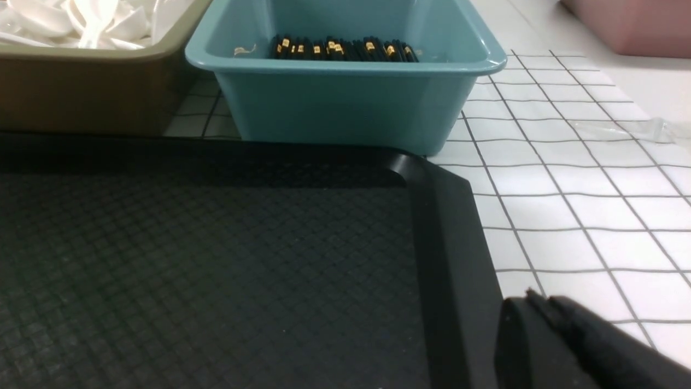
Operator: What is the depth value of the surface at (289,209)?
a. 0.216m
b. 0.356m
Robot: b
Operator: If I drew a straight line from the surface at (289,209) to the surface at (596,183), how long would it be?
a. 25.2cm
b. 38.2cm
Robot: a
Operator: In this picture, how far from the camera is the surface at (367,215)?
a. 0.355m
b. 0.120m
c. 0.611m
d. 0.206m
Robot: a
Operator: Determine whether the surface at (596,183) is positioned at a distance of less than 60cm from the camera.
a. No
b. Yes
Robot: b
